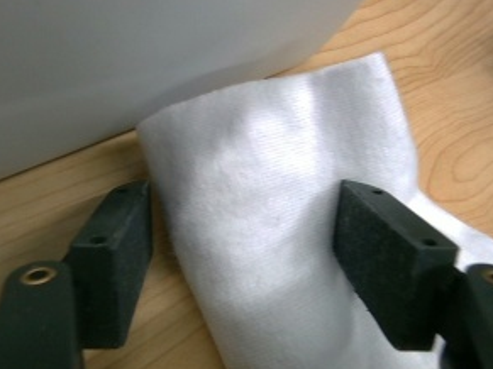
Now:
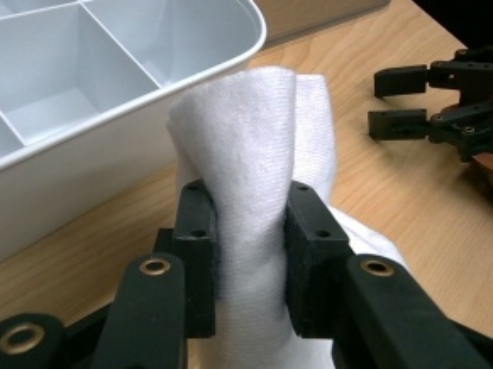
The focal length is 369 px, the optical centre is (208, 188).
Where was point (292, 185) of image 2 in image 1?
moved
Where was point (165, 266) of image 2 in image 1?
on the gripper
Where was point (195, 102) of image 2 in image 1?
moved
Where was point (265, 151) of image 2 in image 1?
moved
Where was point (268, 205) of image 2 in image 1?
moved
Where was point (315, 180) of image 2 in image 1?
moved
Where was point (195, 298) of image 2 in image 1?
on the gripper
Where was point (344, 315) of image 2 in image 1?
on the gripper
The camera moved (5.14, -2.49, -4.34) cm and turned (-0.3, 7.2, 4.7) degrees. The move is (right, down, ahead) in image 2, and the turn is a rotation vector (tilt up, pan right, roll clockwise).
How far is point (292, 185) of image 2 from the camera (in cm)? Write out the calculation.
Match in image 1: it moved, so can't triangulate
Estimated depth: about 11.6 cm
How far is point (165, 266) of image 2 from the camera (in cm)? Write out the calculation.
Match in image 1: it moves with the camera, so can't triangulate
Estimated depth: about 7.4 cm
